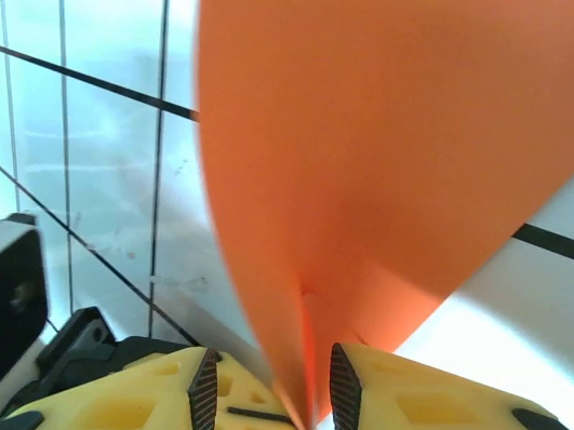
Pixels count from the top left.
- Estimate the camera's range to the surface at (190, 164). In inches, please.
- ~6.7 in
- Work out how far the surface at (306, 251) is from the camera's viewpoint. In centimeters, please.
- ~13.4 cm
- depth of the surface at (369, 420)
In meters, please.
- ~0.068 m
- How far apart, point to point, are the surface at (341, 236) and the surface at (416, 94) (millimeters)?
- ~44 mm
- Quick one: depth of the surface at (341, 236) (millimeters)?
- ~124 mm
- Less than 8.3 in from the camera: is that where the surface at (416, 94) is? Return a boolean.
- True
